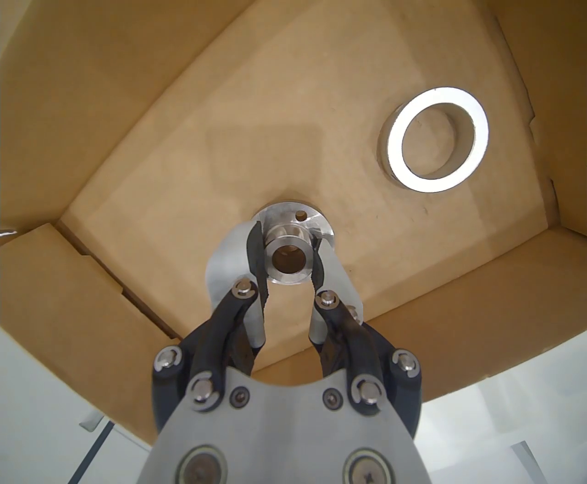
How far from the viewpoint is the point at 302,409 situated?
56 mm

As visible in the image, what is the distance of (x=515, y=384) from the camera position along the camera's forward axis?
185 millimetres

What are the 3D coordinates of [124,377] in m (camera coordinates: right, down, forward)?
(-0.117, 0.095, 0.150)

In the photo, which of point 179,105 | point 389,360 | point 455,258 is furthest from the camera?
point 455,258

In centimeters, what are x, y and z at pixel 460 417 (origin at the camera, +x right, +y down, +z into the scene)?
(18.0, 17.8, 20.8)

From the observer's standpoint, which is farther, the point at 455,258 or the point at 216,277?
the point at 455,258

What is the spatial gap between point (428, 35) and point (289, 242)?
125 millimetres

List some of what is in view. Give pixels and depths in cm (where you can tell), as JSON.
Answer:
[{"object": "flat metal ring", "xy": [439, 139]}, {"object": "flanged metal bushing", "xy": [294, 217], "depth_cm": 13.1}]

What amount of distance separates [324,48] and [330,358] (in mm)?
144

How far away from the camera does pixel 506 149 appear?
113 millimetres

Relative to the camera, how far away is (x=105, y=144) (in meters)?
0.12

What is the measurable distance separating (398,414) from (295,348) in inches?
5.21

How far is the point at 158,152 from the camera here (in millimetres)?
132

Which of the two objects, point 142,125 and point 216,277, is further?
point 142,125

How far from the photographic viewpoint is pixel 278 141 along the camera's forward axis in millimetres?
125

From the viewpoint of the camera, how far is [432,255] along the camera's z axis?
0.468ft

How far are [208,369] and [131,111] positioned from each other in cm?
13.9

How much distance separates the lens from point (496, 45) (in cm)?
9.4
